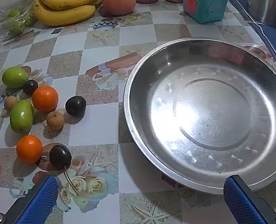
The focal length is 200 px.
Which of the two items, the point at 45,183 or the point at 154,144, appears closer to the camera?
the point at 45,183

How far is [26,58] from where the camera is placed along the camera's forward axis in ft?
1.145

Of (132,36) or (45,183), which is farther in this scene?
(132,36)

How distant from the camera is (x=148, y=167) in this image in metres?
0.217

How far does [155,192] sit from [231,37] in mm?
315

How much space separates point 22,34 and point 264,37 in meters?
0.573

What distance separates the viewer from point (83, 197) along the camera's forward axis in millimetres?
201

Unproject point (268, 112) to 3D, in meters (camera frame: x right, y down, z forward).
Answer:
(0.187, -0.002, 0.237)

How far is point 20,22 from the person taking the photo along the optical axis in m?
0.390

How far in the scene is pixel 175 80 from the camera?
0.919 ft

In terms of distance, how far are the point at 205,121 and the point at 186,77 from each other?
0.075 m

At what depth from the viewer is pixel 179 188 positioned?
0.655 ft

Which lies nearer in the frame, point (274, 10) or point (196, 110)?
point (196, 110)

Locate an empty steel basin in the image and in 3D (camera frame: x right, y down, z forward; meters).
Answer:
[210,112], at (0.097, -0.001, 0.249)

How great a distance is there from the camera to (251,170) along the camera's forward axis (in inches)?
7.72

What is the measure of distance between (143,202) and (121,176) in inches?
1.54

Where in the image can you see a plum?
[60, 155]

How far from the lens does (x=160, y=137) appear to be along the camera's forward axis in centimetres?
23.3

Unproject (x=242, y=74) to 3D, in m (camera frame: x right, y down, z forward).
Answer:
(0.165, -0.061, 0.275)
